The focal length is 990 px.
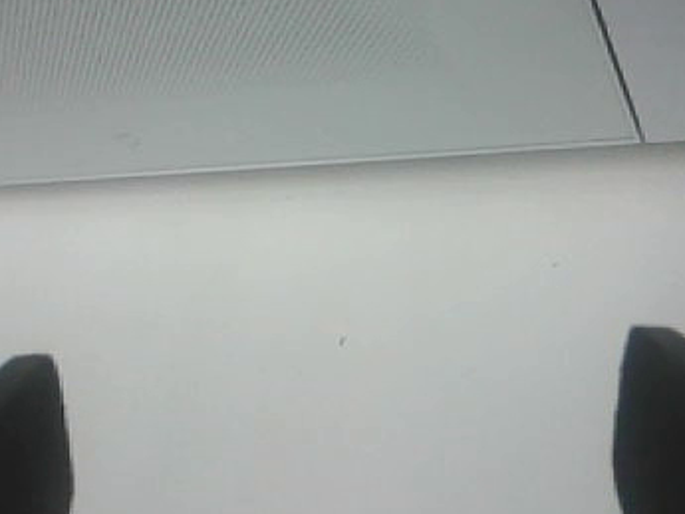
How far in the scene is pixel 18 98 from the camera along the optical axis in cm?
30.8

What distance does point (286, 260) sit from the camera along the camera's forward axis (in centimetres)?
32.7

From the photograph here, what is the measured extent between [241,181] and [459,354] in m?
0.108

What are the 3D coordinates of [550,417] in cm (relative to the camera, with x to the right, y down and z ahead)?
(5.5, 4.2, 27.0)

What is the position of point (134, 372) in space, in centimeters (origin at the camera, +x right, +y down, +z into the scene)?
(-6.8, 3.7, 33.0)

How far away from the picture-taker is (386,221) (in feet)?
1.049

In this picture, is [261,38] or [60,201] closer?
[261,38]

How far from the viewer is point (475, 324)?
29.1cm

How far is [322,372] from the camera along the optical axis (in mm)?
302

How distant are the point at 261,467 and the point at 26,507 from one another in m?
0.180

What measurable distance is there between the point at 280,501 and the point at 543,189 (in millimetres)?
119

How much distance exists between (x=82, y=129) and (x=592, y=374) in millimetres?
174

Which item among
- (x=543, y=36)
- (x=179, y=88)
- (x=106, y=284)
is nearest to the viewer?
(x=543, y=36)

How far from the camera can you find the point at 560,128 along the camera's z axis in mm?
268

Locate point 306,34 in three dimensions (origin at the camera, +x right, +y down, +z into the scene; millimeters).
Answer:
(-9, -57, 253)

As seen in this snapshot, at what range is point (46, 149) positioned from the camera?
33.6cm

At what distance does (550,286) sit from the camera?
288 millimetres

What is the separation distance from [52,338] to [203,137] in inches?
3.77

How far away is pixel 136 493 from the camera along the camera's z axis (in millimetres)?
307

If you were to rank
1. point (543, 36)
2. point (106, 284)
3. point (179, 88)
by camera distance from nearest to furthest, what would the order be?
point (543, 36)
point (179, 88)
point (106, 284)

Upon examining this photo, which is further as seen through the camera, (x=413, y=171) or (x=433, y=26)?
(x=413, y=171)

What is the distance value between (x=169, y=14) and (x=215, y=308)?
0.357 ft
